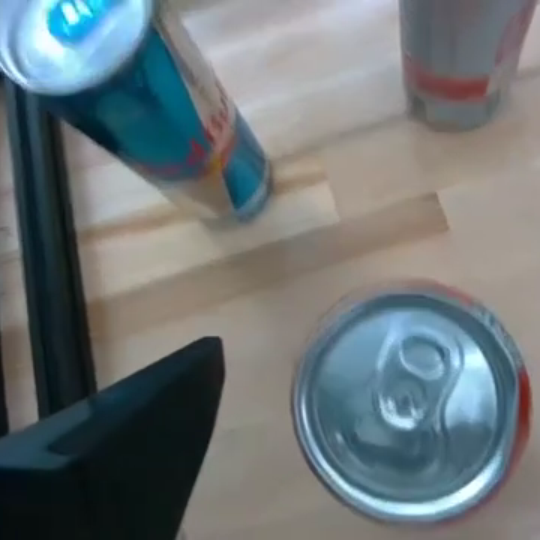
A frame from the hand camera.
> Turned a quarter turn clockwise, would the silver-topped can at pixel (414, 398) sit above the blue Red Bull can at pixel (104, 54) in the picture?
no
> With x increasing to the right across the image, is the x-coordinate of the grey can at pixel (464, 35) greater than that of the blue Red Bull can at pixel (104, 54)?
yes
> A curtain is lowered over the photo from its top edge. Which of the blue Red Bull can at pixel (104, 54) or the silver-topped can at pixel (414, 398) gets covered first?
the blue Red Bull can
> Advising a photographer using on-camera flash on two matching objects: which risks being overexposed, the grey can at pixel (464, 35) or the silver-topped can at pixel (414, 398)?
the silver-topped can
